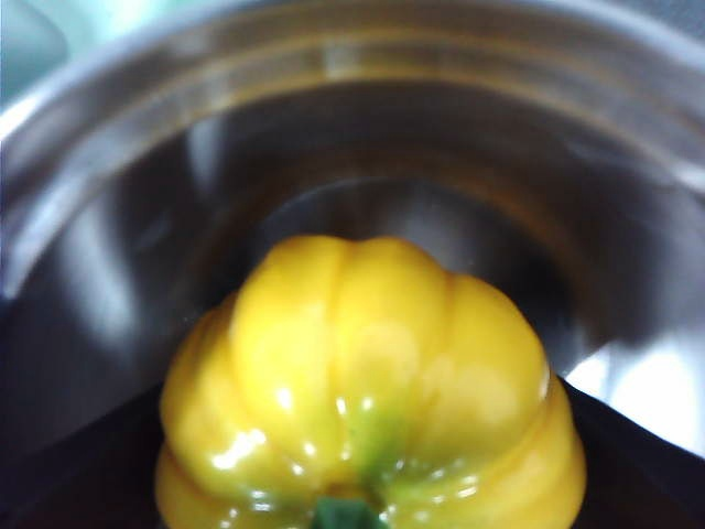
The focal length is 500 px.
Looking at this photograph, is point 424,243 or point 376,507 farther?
point 424,243

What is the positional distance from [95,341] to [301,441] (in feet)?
0.251

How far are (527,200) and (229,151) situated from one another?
74 millimetres

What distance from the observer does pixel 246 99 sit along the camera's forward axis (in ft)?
0.373

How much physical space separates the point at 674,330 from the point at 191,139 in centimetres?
12.4

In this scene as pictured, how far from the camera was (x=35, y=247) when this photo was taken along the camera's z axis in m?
0.104

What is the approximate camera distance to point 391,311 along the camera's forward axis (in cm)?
7.6

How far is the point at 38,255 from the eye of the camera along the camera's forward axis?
0.105m

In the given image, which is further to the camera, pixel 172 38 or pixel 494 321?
pixel 172 38

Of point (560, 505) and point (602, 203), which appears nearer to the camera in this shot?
point (560, 505)

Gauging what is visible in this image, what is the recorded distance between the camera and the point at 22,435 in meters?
0.099

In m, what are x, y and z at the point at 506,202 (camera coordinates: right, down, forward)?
(0.036, -0.015, 0.125)

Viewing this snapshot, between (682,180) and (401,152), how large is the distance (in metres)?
0.062

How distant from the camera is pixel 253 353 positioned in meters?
0.073

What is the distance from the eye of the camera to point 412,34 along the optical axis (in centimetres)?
10.6

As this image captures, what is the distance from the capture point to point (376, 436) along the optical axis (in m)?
0.069

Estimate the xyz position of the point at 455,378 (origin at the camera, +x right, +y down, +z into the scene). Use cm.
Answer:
(1.4, 1.7, 7.3)

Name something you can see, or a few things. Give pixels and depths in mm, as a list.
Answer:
- glossy yellow pumpkin (369, 386): 70 mm
